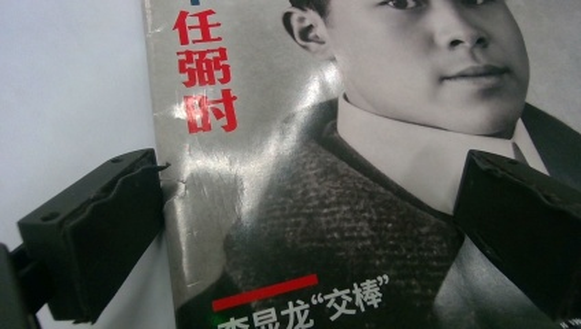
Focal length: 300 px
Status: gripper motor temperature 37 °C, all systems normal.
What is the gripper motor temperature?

37 °C

Pixel (450, 40) or the magazine at (329, 170): which one is farther away from the camera?

pixel (450, 40)

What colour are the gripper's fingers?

The gripper's fingers are black.

What distance separates pixel (51, 52) from the camera, in cm? Leave out the unit.

12

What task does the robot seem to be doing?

Reaching to grasp a magazine

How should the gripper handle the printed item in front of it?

Grip it gently by an edge so the paper doesn't crease or tear.

How far into the scene is pixel (256, 114), counting from the camera, in cm? Leave out the unit.

10

Pixel (300, 199) or pixel (536, 248), which one's closer?

pixel (536, 248)

